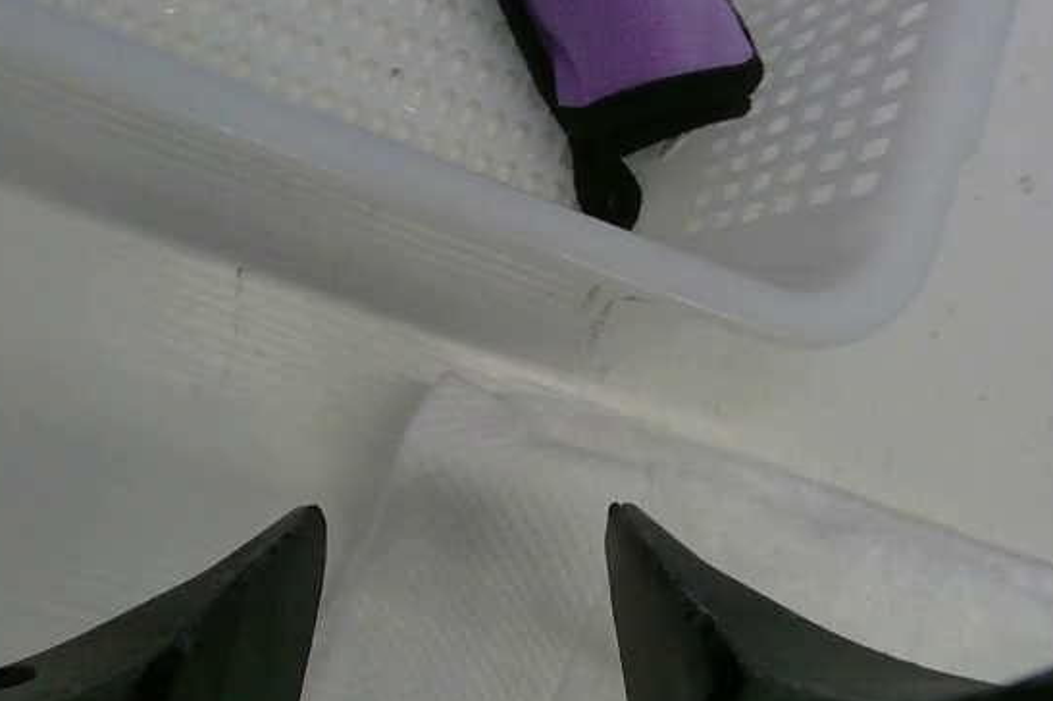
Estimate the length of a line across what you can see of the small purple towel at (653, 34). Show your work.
Actual span ≈ 6.6 cm
Endpoints: (536, 81), (731, 4)
Span in the image = sqrt((731 - 536)^2 + (81 - 4)^2) = 210 px
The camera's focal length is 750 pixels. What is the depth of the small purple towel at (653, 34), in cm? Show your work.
Depth = focal length * actual span / span in the image = 750 * 6.6 / 210 = 23.6 cm
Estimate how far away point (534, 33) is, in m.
0.251
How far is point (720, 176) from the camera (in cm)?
25.3
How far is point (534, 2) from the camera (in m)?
0.243
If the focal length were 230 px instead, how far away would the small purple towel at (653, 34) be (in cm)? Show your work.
Depth = focal length * actual span / span in the image = 230 * 6.6 / 210 = 7.2 cm
